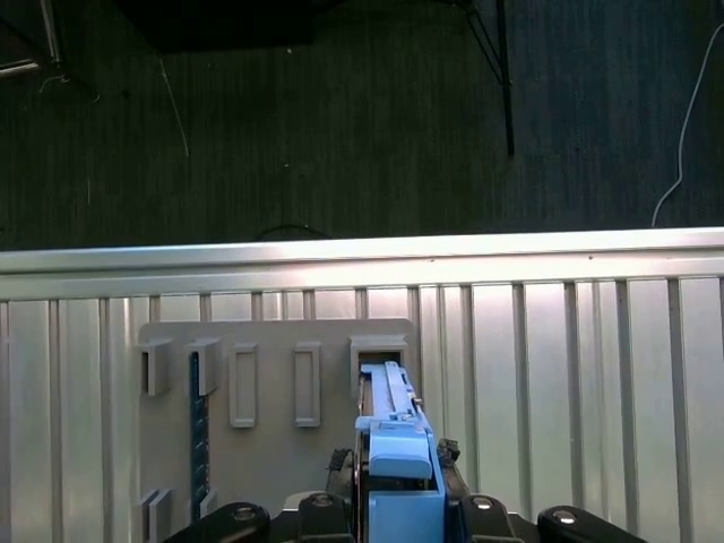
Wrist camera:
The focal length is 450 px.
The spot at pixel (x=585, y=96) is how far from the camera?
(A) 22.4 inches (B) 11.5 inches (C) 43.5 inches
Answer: C
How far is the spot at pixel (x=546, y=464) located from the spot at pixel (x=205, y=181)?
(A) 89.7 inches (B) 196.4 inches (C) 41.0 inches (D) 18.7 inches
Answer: C
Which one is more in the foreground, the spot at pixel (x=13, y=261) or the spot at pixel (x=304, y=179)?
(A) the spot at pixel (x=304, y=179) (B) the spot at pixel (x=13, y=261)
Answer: B
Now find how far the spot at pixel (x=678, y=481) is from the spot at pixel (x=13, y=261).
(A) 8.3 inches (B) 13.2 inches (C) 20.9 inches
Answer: C
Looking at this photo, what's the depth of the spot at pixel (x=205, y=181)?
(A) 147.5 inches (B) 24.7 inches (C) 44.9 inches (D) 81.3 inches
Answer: C
